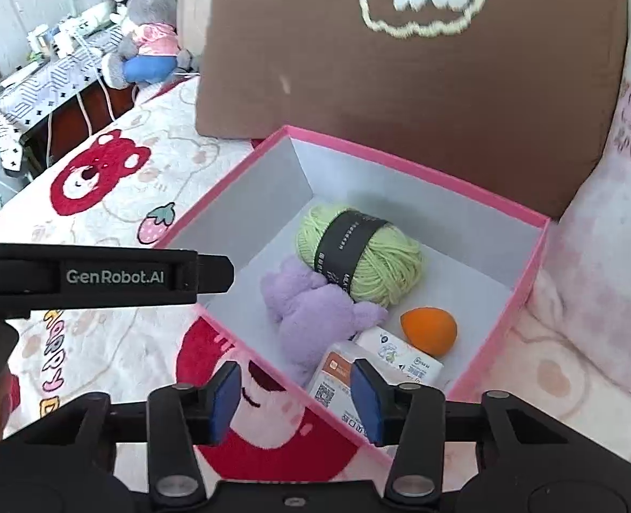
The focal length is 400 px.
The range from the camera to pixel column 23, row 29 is 185 centimeters.
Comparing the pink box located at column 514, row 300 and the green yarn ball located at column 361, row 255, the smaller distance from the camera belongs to the pink box.
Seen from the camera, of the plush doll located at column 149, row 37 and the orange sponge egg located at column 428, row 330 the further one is the plush doll.
